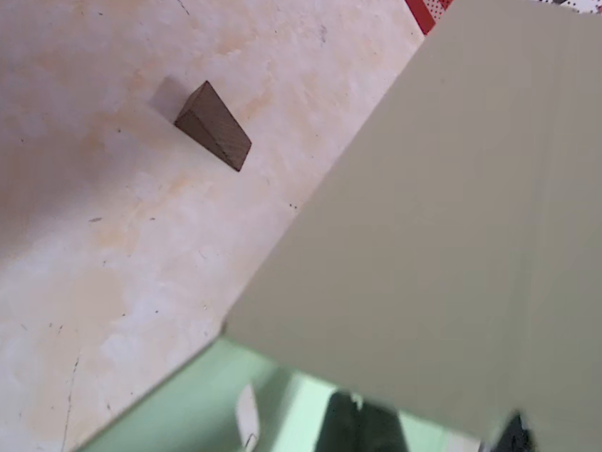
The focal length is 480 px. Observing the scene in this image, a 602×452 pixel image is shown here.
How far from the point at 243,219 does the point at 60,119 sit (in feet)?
0.45

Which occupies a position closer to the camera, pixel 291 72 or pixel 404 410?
pixel 404 410

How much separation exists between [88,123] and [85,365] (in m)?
0.13

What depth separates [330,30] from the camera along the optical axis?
0.50 metres

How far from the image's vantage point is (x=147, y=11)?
36.1cm

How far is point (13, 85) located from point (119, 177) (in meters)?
0.08

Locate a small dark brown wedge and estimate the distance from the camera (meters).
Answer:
(214, 126), 0.356 meters

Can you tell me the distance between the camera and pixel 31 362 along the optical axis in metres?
0.28

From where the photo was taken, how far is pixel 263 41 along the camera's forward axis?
1.409 feet

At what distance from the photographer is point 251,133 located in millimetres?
398

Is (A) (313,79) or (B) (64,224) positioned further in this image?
(A) (313,79)

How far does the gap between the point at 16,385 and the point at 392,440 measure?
24.6cm

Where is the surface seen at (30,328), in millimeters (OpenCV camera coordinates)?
(-137, 46, 280)

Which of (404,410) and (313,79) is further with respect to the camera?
(313,79)

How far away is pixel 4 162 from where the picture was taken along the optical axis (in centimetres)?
28.6

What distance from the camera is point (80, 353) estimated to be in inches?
11.52

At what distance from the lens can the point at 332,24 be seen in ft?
1.64

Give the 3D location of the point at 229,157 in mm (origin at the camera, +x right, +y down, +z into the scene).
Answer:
(-52, -50, 370)
